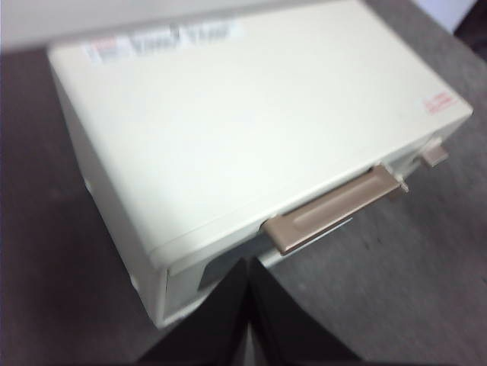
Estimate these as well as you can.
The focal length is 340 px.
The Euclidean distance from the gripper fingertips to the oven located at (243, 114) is eighteen centimetres.
